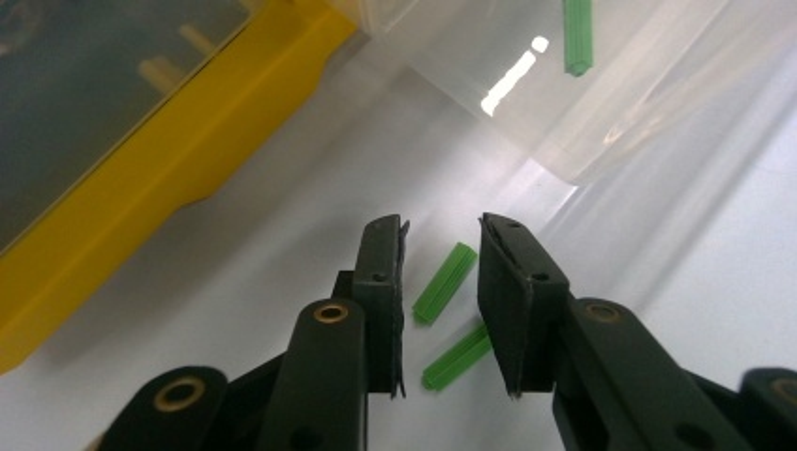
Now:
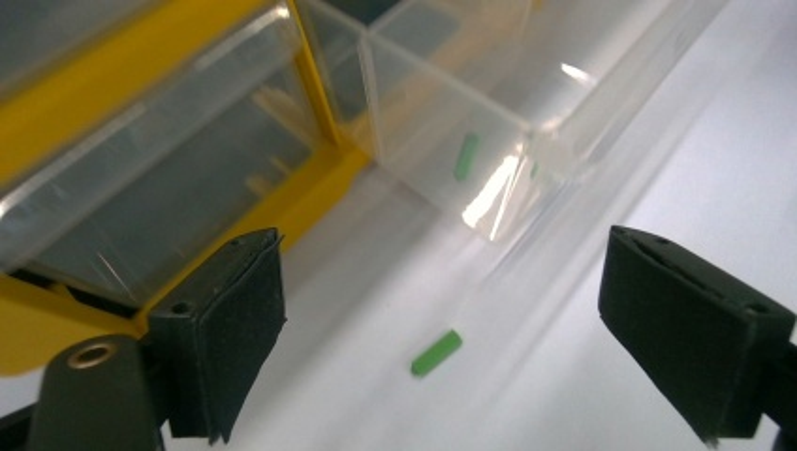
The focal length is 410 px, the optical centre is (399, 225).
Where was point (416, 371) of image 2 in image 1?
[430, 385]
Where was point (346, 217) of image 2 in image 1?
[319, 127]
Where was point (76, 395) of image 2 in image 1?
on the gripper
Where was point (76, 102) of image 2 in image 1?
out of view
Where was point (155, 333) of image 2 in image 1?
on the gripper
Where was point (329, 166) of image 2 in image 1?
[283, 38]
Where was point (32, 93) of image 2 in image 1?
out of view
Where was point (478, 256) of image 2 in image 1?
[531, 193]
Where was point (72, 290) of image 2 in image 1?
out of view
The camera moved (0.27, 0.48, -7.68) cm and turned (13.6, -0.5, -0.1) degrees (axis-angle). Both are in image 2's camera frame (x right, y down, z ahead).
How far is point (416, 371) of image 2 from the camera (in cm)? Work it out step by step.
Match in image 1: (430, 385)
Lens distortion: small
With the camera's turn undone = (430, 385) rotated by (-13.6, 0.5, 0.1) degrees = (438, 511)
Parallax in y = 511 - 371 = 140 px
Pixels from centre = 511 - 225 = 286 px
Depth = (focal length * move down - pixels from centre * move ahead) / parallax = (410 * 0.48 - 286 * (-7.68)) / 140 = (196.8 - (-2196.48)) / 140 = 2393.28 / 140 = 17.1 cm
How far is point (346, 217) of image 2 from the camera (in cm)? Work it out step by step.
Match in image 1: (319, 127)
Lens distortion: small
With the camera's turn undone = (319, 127) rotated by (-13.6, 0.5, 0.1) degrees = (325, 226)
Parallax in x = 325 - 346 = -21 px
Pixels from centre = 325 - 399 = -74 px
Depth = (focal length * move right - pixels from centre * move ahead) / parallax = (410 * 0.27 - (-74) * (-7.68)) / (-21) = (110.7 - 568.32) / (-21) = -457.62 / (-21) = 21.8 cm
